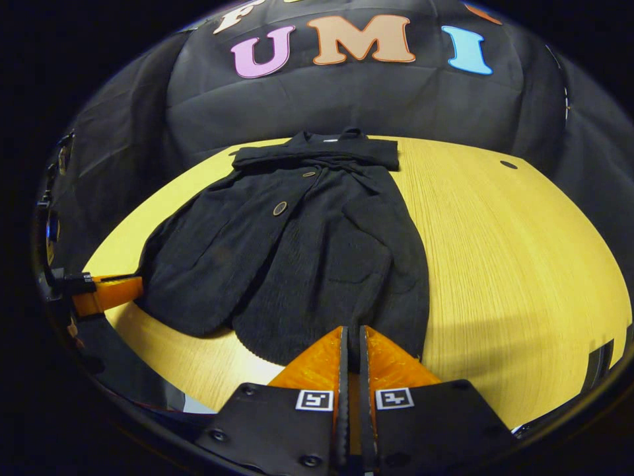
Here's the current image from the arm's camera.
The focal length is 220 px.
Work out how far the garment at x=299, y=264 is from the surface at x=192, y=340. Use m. About 0.133 m apart.
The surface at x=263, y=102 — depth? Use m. I'd estimate 0.660 m.
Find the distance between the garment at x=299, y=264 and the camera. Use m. The camera is 0.198 m from the garment at x=299, y=264.
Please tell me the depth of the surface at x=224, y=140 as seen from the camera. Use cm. 77.4 cm, roughly.
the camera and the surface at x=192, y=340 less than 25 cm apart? Yes
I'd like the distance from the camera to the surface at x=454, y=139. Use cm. The camera is 56.5 cm from the surface at x=454, y=139.
